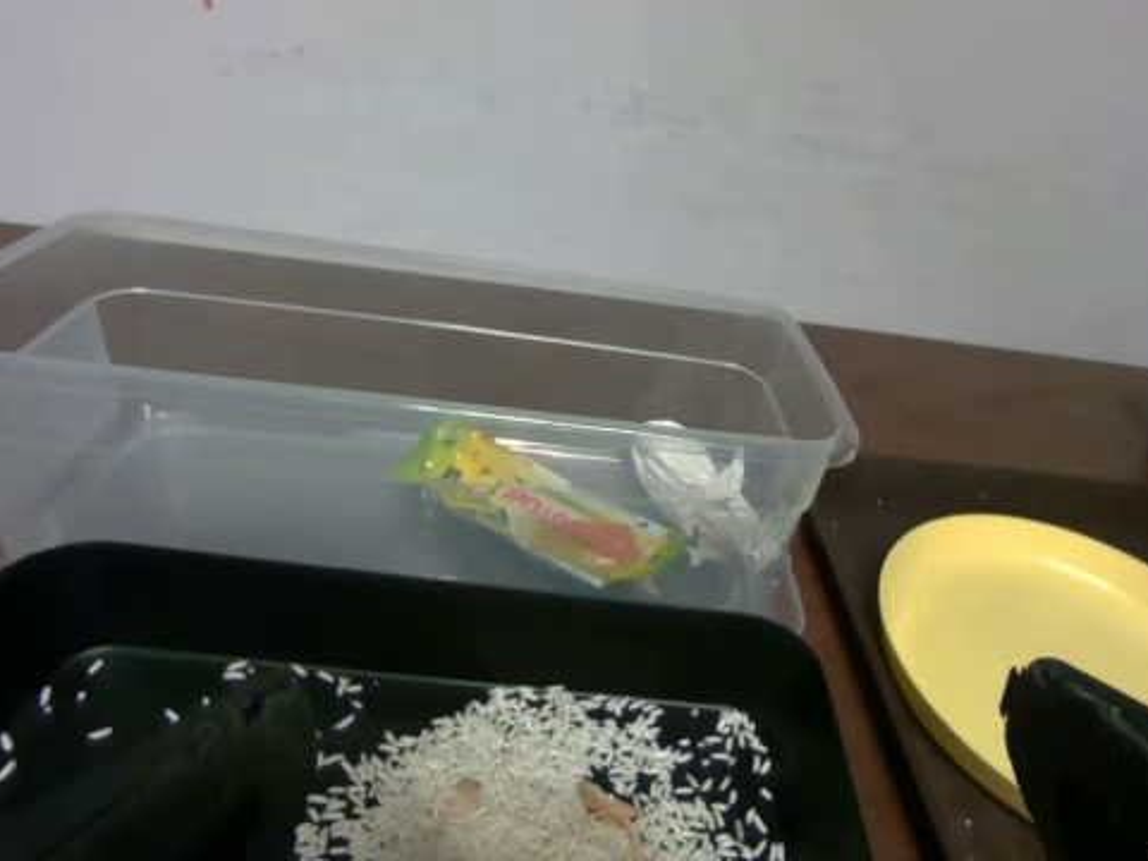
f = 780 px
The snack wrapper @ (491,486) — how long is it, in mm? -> 103 mm.
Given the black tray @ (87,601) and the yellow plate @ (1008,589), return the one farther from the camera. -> The yellow plate.
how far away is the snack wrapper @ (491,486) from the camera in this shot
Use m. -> 0.269 m.
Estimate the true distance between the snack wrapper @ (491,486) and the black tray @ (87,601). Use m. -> 0.139 m.
